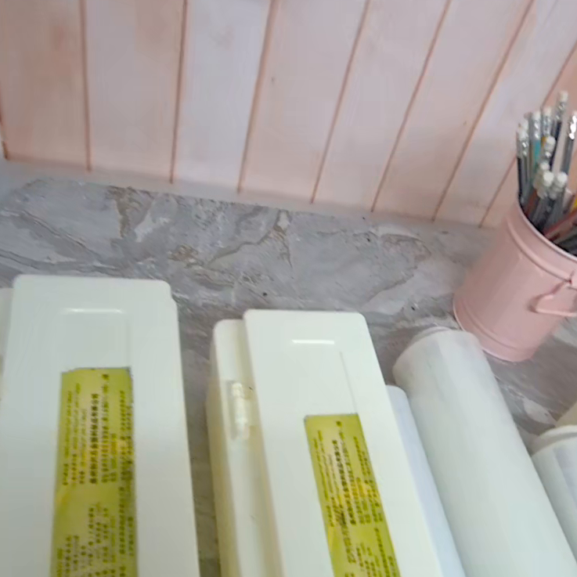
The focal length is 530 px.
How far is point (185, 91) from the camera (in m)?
0.448
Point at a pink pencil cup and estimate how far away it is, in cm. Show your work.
Position in the image: (524, 288)
Endpoints: (475, 263), (564, 319)
Span in the image = √((564 − 475)² + (319 − 263)²) = 105 px
True span ≈ 8.4 cm
Depth = focal length × true span / span in the image = 530 × 8.4 / 105 = 42.4 cm
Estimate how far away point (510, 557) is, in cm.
29.3
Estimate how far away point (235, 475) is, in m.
0.248
